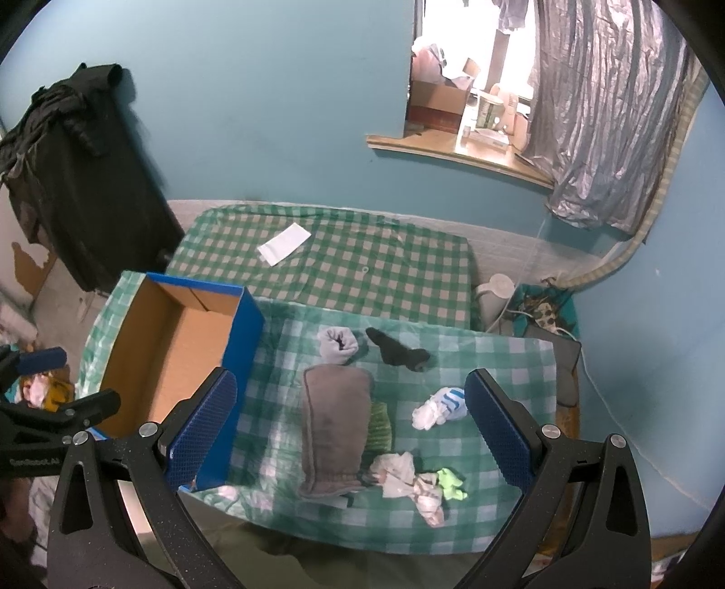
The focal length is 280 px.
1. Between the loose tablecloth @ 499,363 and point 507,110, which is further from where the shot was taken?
Point 507,110
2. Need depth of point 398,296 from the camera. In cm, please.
91.5 cm
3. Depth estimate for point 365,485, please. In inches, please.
13.5 in
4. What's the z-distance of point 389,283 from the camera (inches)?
37.1 in
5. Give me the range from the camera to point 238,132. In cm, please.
80.1 cm
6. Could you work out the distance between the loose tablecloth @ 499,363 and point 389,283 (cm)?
54.3 cm
